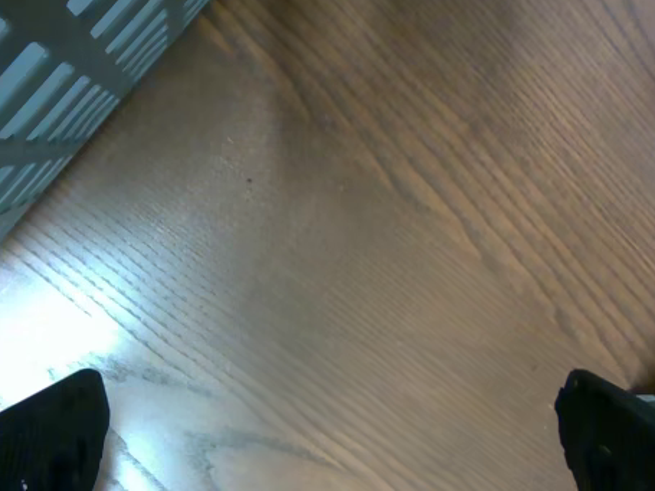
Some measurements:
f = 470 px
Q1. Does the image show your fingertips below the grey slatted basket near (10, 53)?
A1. Yes

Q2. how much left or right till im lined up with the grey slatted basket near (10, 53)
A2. 7.5 cm to the left

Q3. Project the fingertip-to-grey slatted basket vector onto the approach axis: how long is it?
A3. Approx. 4.7 cm

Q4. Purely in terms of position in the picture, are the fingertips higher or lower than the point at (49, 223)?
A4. Lower

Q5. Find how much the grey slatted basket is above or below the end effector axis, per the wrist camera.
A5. 6.2 cm up

